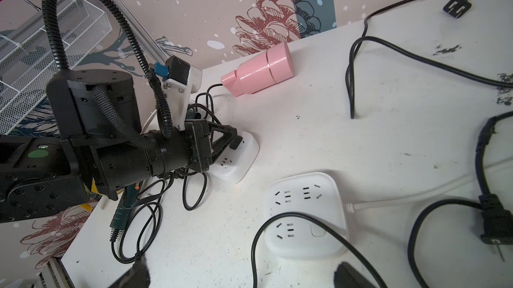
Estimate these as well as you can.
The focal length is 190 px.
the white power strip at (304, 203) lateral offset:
Right: 7.7 cm
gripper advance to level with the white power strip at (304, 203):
13.2 cm
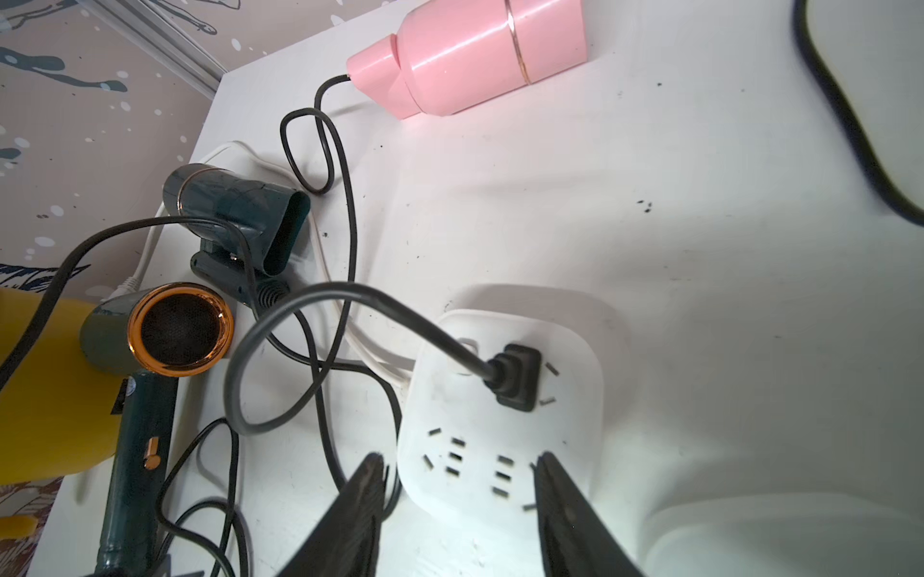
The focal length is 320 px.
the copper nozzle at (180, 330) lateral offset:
Left: 24.8 cm
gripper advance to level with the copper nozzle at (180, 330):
17.4 cm
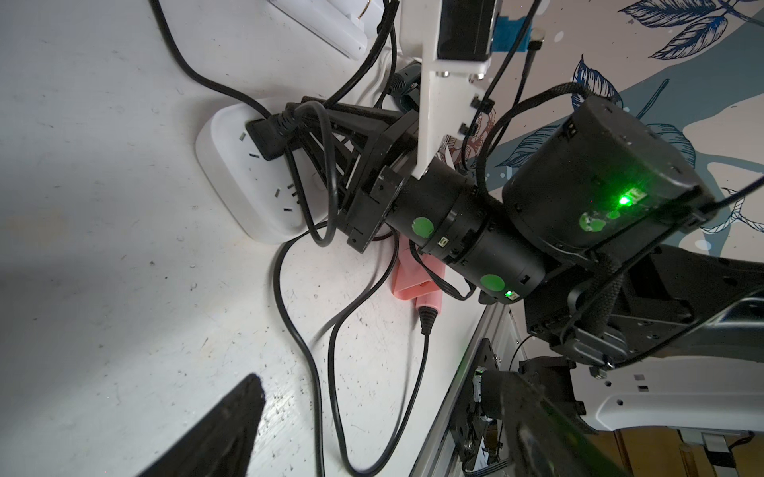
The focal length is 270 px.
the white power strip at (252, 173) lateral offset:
Left: 8.8 cm
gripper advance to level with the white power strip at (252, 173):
11.9 cm
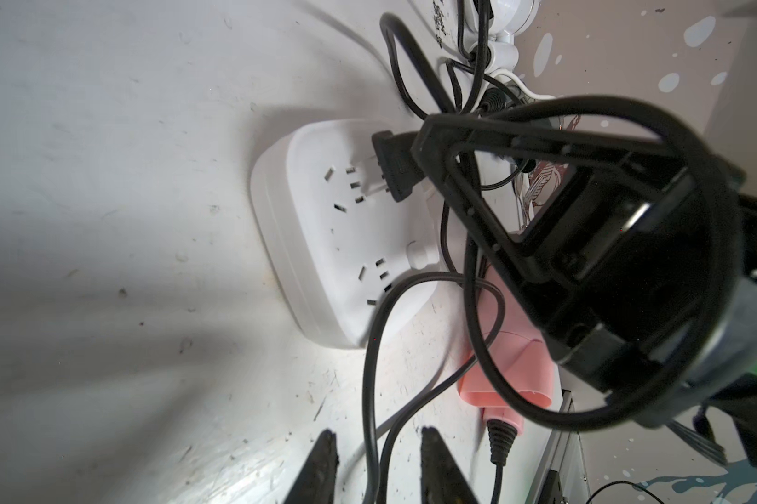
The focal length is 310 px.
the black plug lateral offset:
Right: 0.6 cm
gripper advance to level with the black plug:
6.4 cm
